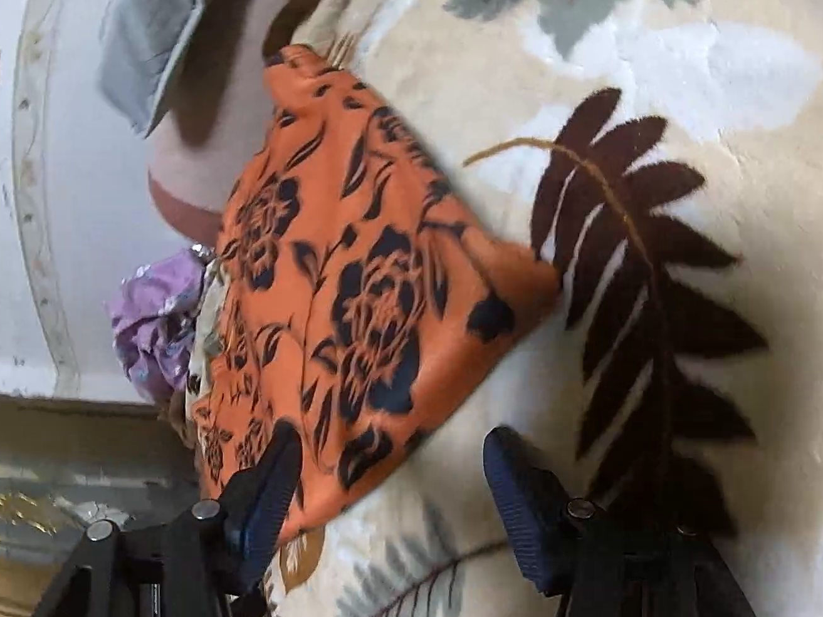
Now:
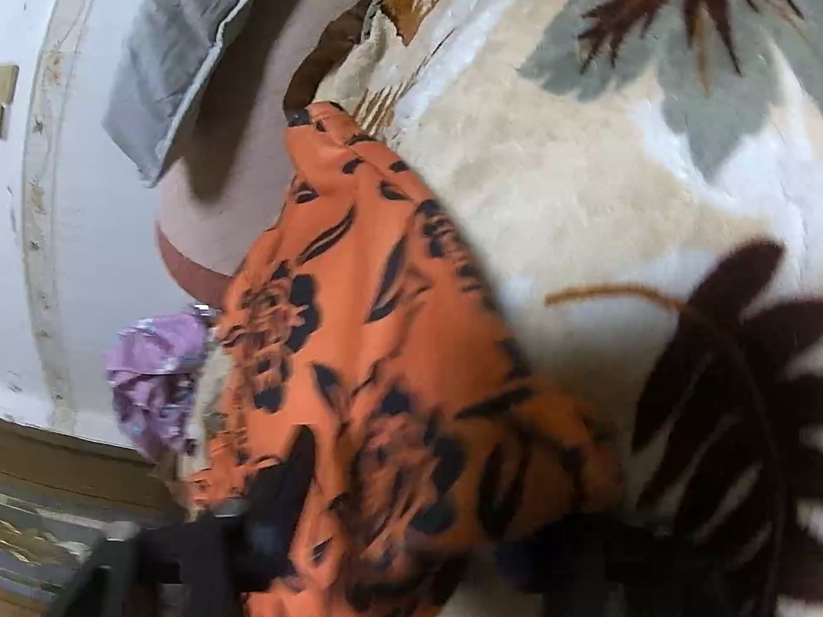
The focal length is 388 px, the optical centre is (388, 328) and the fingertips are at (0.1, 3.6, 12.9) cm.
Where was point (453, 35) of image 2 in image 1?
out of view
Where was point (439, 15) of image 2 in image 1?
out of view
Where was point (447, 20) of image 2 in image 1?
out of view
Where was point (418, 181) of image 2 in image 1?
[374, 94]
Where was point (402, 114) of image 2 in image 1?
[362, 49]
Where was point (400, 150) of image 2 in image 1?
[360, 75]
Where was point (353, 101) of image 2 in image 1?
[324, 44]
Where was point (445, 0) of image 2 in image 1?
out of view
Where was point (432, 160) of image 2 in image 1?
[383, 79]
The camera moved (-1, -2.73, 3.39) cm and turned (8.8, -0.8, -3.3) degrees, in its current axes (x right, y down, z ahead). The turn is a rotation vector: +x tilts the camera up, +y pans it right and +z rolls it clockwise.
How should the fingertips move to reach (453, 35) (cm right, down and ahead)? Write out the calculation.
In image 1: out of view, so can't triangulate
Estimated depth ≈ 14.1 cm
Right of the camera ≈ 3.0 cm
Down from the camera ≈ -13.8 cm
Offset = (right, down, depth) - fingertips = (3.0, -13.8, 14.1) - (0.1, 3.6, 12.9) = (2.9, -17.4, 1.2) cm
Would closing now pinch that exact spot? no
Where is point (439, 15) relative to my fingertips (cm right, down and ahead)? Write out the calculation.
In image 1: out of view, so can't triangulate
Estimated depth ≈ 16.3 cm
Right of the camera ≈ 2.9 cm
Down from the camera ≈ -17.6 cm
Offset = (right, down, depth) - fingertips = (2.9, -17.6, 16.3) - (0.1, 3.6, 12.9) = (2.8, -21.2, 3.4) cm
Would closing now pinch that exact spot? no
